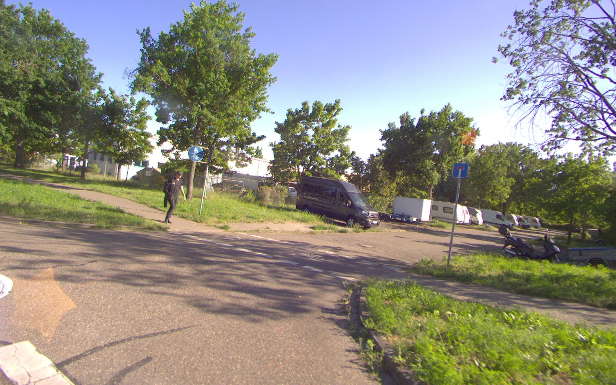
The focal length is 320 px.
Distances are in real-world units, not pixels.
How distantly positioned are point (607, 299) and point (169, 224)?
11944 millimetres

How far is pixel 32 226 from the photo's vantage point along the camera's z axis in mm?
7938

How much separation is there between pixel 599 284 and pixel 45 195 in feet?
57.0

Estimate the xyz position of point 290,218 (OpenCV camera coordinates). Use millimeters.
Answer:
(-1037, 916, 17249)

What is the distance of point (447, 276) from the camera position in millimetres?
8018

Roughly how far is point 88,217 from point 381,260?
9.03 m

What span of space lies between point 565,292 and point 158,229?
10.8 m

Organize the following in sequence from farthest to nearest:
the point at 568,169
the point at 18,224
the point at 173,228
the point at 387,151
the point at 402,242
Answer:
1. the point at 387,151
2. the point at 568,169
3. the point at 402,242
4. the point at 173,228
5. the point at 18,224

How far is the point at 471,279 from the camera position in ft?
25.3

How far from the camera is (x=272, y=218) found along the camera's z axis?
1613 centimetres

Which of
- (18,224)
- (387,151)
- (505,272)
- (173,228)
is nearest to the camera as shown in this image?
(18,224)

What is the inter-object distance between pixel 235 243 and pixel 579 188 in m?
28.2

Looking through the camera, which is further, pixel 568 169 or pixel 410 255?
pixel 568 169

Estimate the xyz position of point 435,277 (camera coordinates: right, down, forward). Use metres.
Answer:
(3.15, 1.84, 7.90)

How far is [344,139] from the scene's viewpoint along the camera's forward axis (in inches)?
1067

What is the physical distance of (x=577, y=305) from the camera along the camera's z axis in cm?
627

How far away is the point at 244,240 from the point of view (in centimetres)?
984

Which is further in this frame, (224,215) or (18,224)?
(224,215)

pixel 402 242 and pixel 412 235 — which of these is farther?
pixel 412 235

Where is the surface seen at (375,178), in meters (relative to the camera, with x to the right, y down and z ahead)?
(7.76, -2.55, 36.98)

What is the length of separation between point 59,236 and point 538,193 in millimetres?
30693

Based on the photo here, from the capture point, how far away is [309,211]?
2067cm

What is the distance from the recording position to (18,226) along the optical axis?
753 centimetres
